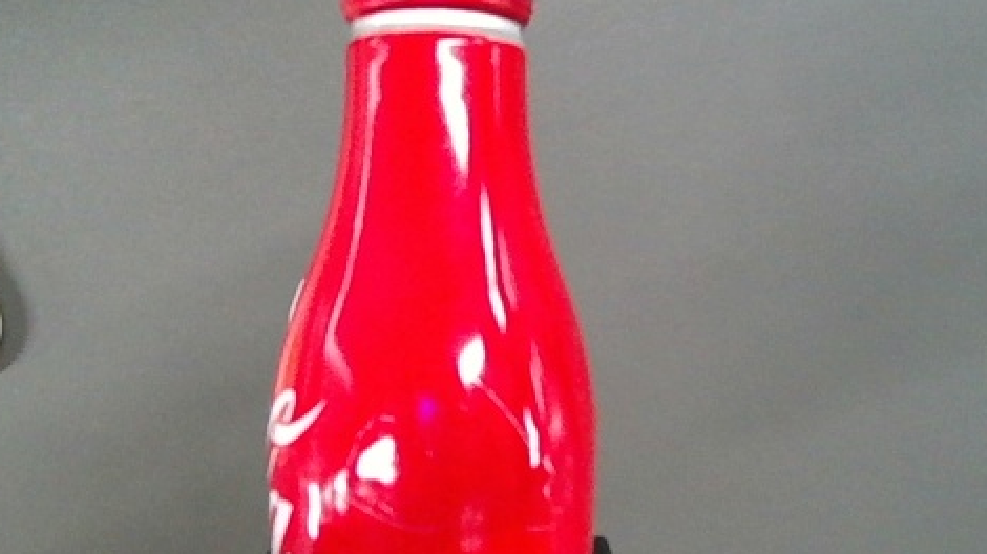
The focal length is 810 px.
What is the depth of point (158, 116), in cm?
37.9
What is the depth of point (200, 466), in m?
0.41
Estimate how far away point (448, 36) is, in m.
0.11
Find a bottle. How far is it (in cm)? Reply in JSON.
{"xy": [433, 408], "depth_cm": 10.2}
